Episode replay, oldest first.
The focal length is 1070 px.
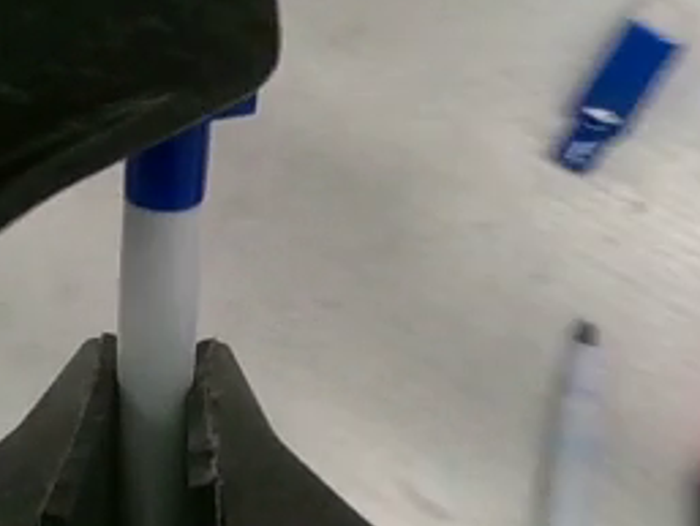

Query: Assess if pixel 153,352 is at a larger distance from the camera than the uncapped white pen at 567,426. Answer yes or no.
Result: no
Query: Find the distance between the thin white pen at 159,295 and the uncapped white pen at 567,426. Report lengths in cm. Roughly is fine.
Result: I get 14 centimeters.
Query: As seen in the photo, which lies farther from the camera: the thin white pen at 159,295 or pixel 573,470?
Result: It's pixel 573,470.
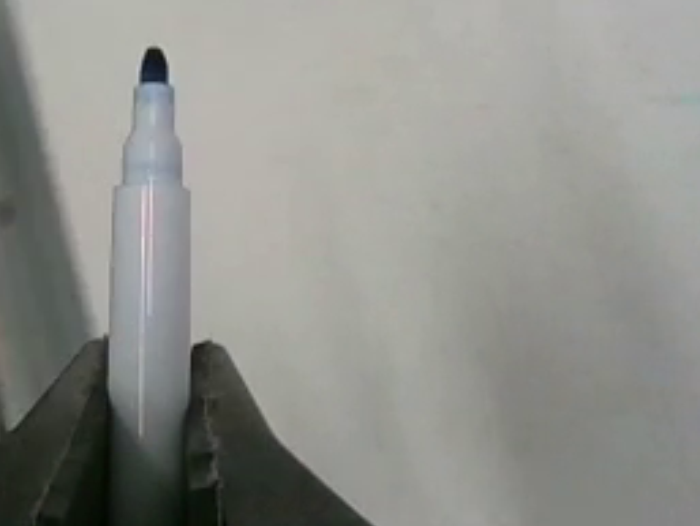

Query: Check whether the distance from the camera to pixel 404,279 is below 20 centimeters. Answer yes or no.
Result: no
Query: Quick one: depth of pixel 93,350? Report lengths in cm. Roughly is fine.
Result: Looks like 14 centimeters.
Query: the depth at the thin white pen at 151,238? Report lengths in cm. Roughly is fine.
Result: It's 12 centimeters away.
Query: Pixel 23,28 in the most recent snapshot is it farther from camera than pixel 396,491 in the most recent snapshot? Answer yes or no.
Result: yes
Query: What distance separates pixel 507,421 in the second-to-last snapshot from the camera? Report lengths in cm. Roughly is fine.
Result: Estimated at 25 centimeters.
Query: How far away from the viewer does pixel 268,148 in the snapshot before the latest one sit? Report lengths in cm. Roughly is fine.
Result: Roughly 26 centimeters.
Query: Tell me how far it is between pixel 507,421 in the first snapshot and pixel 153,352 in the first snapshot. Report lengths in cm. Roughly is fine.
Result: It comes to 14 centimeters.
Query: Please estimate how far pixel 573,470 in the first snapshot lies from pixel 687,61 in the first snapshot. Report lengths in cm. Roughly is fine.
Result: 9 centimeters
